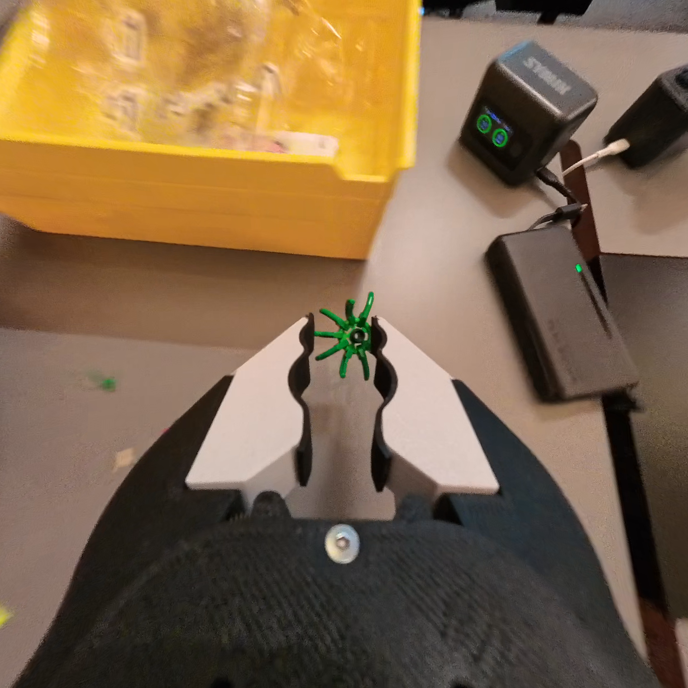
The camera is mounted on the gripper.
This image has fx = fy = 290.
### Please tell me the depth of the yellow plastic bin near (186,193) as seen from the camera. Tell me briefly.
Around 16.5 centimeters.

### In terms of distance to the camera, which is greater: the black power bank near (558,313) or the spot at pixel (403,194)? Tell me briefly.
The spot at pixel (403,194) lies farther out.

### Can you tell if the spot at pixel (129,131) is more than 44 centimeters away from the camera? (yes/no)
No.

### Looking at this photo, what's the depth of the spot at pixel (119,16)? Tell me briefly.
Close to 19.7 centimeters.

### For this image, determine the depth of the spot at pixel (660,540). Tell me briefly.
18.6 centimeters.

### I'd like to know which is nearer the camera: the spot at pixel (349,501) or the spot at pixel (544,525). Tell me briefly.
The spot at pixel (544,525) is the nearer one.

